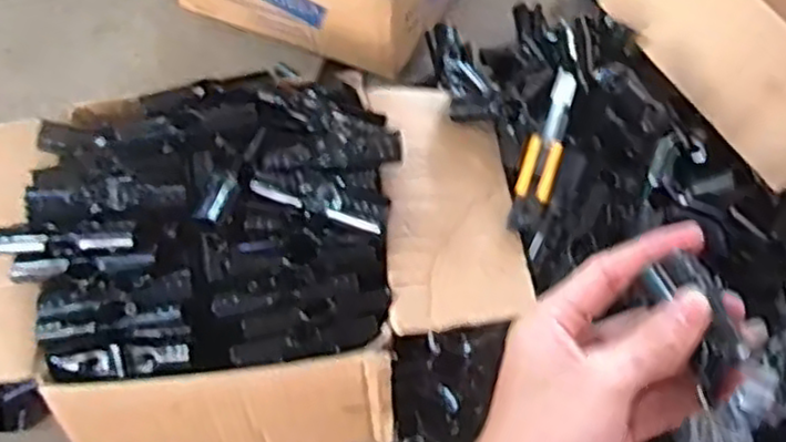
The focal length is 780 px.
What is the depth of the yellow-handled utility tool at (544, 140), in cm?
80.7
